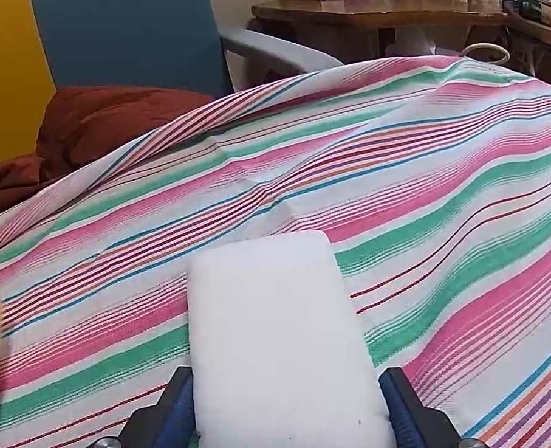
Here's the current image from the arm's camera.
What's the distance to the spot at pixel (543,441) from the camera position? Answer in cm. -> Approximately 8.5 centimeters
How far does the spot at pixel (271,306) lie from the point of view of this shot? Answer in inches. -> Approximately 4.9 inches
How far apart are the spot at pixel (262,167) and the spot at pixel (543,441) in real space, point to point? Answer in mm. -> Approximately 215 millimeters
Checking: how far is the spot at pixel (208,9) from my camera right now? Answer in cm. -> Approximately 73.2 centimeters
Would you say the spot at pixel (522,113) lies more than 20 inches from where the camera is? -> No
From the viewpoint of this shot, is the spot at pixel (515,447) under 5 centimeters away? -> No
